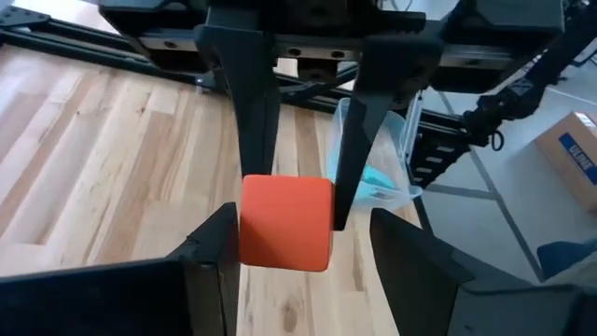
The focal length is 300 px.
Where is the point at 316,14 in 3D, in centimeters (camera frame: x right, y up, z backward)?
(0.7, 6.3, -12.1)

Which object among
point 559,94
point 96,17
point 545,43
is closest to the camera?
point 545,43

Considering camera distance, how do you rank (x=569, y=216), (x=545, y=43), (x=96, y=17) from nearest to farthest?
(x=545, y=43) < (x=96, y=17) < (x=569, y=216)

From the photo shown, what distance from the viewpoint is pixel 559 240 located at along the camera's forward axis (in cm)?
202.6

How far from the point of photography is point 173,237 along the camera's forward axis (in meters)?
0.394

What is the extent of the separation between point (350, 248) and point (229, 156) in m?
0.247

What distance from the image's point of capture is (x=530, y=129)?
9.475ft

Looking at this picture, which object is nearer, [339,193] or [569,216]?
[339,193]

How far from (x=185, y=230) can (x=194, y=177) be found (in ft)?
0.287

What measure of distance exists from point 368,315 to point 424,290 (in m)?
0.388

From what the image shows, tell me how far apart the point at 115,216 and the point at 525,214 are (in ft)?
8.160

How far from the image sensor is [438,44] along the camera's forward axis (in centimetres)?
11.5

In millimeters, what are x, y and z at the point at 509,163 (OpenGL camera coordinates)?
(1687, 57, -2414)

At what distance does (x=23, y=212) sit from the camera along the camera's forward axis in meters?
0.355

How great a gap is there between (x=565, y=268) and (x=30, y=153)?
1465mm

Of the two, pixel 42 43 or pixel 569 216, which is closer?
pixel 42 43

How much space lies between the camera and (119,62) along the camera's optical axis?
0.538m

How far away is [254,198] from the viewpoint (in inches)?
3.88

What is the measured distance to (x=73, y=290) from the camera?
3.7 cm

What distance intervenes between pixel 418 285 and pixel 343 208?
50 mm

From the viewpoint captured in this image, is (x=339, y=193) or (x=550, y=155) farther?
(x=550, y=155)

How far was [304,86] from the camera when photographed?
2.034ft

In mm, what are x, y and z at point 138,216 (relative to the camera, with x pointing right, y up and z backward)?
(-214, -60, -397)
